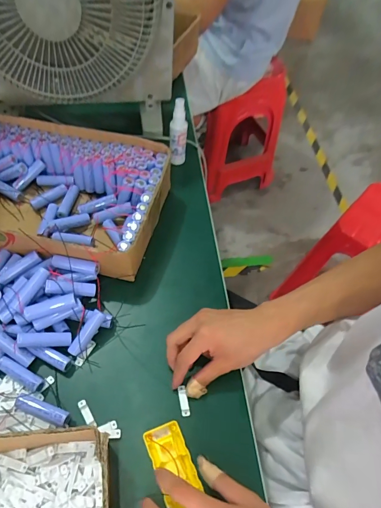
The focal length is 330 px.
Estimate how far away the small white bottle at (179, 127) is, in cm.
59.0
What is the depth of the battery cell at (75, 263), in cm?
46.5
